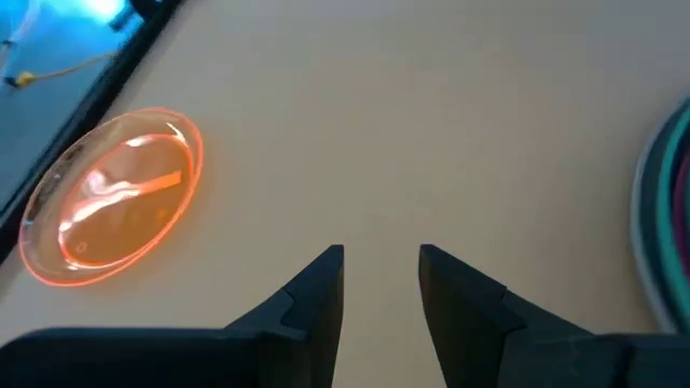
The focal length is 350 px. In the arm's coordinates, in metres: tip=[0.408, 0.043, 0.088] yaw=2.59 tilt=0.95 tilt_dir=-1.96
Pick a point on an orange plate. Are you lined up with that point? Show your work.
Orange plate: pixel (113, 194)
Where the gripper would land if lowered straight down: (408, 328)
Offset right in the image ≈ -0.233 m
Offset up in the image ≈ 0.117 m
Image right, in the arm's axes = (cos(yaw), sin(yaw)) = (cos(2.59), sin(2.59)) = (-0.852, 0.524)
Image up, in the arm's axes = (-sin(yaw), cos(yaw)) = (-0.524, -0.852)
Move = offset right · image right + offset up · image up = -0.233 · (-0.852, 0.524) + 0.117 · (-0.524, -0.852) = (0.137, -0.222) m
Goal = tip + move = (0.408, 0.043) + (0.137, -0.222) = (0.545, -0.179) m
Distance to move = √(0.137² + (-0.222)²) = 0.261 m
Lined up (within 0.02 m)? 0.261 ≥ 0.02, so no
